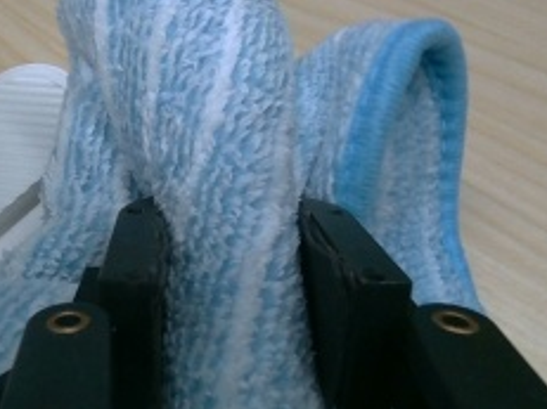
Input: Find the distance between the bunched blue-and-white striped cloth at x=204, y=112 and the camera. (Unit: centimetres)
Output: 8.1 centimetres.
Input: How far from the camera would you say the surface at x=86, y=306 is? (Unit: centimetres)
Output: 6.3 centimetres.
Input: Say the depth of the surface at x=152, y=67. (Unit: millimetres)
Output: 83 millimetres.
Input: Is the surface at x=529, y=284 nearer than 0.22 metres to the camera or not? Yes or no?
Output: Yes.
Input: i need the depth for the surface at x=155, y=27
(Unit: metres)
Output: 0.084 metres.
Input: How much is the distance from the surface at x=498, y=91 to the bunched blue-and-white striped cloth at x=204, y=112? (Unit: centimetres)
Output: 13.3 centimetres.
